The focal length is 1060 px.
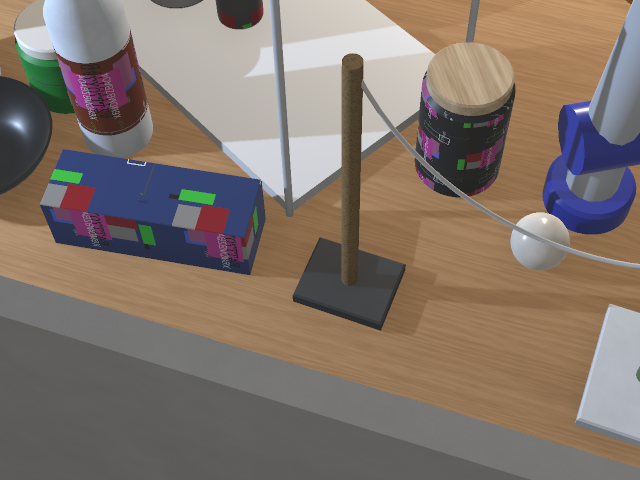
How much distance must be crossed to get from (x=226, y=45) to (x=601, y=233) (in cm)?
46.3

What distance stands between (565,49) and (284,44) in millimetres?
320

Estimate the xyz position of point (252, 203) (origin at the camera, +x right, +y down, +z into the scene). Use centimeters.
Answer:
(-6.5, -3.5, 101.2)

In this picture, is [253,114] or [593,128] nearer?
[593,128]

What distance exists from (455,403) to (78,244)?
0.41 metres

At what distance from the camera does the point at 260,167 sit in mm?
1102

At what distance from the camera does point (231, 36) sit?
120.3 cm

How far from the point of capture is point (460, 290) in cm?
103.7

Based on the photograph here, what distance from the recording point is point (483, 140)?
1013 millimetres

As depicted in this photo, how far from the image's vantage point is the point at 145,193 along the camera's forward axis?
1020 mm

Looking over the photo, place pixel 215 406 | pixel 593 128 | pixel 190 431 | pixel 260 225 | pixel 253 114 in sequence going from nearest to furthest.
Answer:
1. pixel 215 406
2. pixel 190 431
3. pixel 593 128
4. pixel 260 225
5. pixel 253 114

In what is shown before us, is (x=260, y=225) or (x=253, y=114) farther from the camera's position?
(x=253, y=114)

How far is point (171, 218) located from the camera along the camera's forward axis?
1.00m

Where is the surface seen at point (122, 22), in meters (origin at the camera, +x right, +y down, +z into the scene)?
(-0.186, -0.205, 0.997)

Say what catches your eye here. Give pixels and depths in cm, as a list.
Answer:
- box [155,211]: 100.8 cm
- ball [536,250]: 100.7 cm

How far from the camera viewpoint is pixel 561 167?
1.07m

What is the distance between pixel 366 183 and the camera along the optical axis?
1.11 m

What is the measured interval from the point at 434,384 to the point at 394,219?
0.19m
